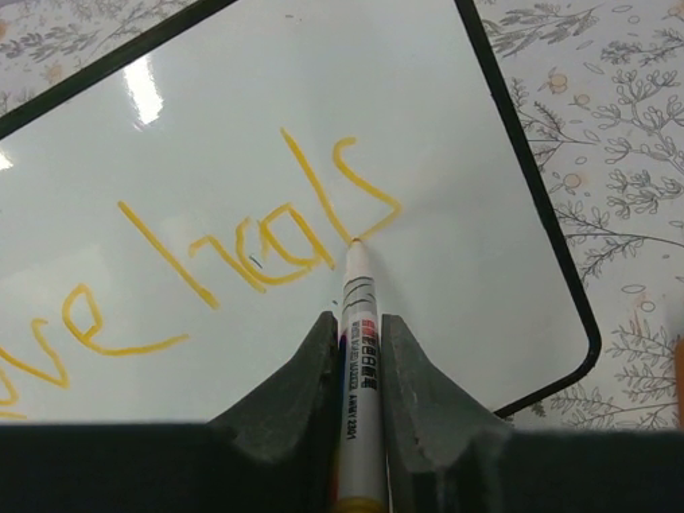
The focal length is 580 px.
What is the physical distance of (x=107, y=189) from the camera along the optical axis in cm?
19.7

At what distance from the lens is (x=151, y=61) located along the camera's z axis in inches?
7.04

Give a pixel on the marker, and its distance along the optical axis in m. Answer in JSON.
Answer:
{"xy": [352, 280], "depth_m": 0.171}

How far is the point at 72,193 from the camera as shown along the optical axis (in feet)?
0.65

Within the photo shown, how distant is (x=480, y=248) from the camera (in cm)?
21.7

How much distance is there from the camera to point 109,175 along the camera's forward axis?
195mm

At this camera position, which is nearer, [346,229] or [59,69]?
[346,229]

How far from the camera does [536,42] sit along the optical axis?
36.5 cm

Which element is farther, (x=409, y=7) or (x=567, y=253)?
(x=567, y=253)

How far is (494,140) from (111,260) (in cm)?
14.0

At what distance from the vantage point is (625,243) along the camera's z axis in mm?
303

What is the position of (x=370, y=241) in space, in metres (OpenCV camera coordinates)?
(0.011, -0.005, 0.214)

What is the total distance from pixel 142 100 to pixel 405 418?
5.61 inches

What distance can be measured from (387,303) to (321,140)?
7.2cm

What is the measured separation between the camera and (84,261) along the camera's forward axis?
0.21m

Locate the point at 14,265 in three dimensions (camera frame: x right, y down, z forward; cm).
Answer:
(-11.5, 0.3, 20.9)

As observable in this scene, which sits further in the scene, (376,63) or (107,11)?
(107,11)

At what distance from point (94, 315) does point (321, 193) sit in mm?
97
